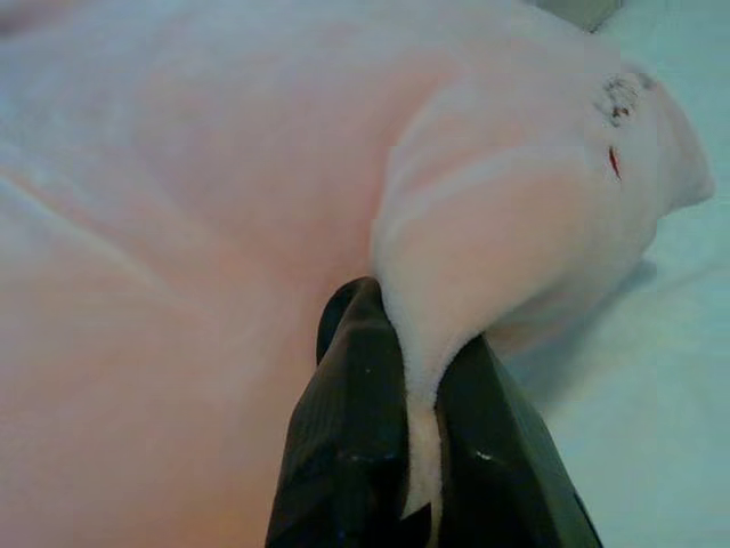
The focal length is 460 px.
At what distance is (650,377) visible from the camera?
24.6 cm

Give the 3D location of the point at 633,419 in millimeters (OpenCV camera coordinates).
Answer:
(134, 75, 230)

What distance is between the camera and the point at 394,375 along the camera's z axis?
0.062 meters

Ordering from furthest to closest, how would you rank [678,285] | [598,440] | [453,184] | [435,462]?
1. [678,285]
2. [598,440]
3. [453,184]
4. [435,462]

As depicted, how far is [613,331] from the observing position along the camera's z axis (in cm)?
26.4

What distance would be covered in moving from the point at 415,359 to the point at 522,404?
0.016 meters

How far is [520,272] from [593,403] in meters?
0.198

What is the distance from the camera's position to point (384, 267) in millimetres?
77

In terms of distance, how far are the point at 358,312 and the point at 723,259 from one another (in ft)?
1.085

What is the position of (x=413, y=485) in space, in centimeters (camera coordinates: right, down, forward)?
(0.6, 2.8, 5.9)

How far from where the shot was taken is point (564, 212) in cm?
8.4

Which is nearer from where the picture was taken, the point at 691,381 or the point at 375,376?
the point at 375,376

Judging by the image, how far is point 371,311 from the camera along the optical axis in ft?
0.235

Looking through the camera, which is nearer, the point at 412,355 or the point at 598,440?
the point at 412,355

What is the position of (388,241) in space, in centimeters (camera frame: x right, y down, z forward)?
(0.4, -0.5, 8.2)

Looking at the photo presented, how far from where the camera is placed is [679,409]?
0.233 metres

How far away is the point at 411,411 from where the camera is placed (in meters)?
0.062

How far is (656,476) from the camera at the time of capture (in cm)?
21.2

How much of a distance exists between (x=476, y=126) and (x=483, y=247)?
0.052m

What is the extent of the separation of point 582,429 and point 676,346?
83 millimetres

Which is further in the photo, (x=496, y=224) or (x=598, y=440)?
(x=598, y=440)

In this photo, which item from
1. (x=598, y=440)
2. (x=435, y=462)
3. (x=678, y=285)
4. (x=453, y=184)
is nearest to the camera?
(x=435, y=462)
